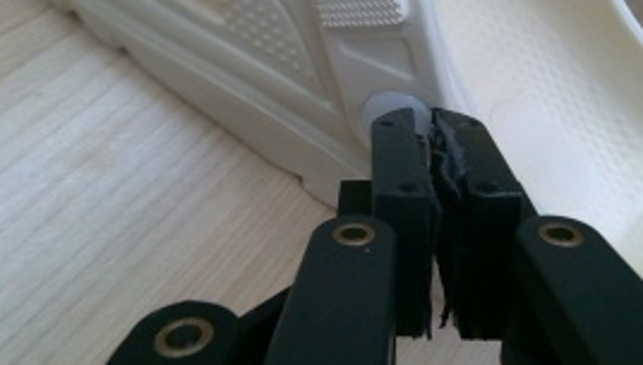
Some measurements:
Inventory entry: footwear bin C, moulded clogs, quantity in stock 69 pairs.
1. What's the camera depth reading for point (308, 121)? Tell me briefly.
Close to 0.13 m.
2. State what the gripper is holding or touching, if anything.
The fingertips are at the cream shoe's strap by its round button, but it isn't clear whether they are gripping it.
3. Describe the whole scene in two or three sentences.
A cream, textured clog-style shoe rests on a pale wood-grain surface. A black two-fingered gripper with brass-coloured ring fittings at its joints reaches in from the bottom, with its fingertips close to the round button on the shoe's strap.
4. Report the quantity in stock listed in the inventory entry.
The entry lists 69 pairs in stock.
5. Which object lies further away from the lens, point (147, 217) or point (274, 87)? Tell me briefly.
Point (147, 217) is deeper.
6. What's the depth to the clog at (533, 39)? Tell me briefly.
0.16 m or so.
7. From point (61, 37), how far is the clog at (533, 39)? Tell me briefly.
Looks like 0.14 m.
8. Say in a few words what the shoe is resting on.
On a pale wood-grain surface.
